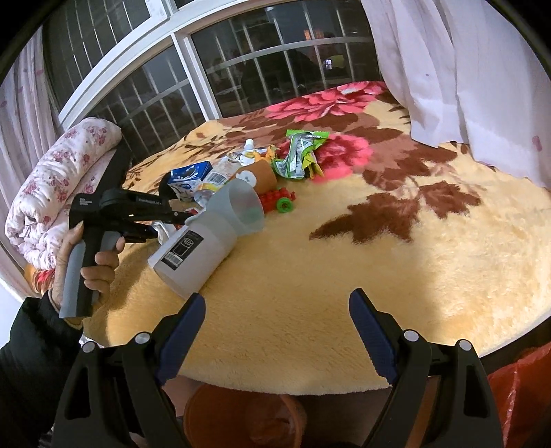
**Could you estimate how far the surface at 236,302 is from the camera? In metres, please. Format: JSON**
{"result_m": 0.165}

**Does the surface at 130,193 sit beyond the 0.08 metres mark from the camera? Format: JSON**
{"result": true}

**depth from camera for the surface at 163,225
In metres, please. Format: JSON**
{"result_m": 0.257}

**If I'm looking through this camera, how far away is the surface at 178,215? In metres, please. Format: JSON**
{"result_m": 0.260}

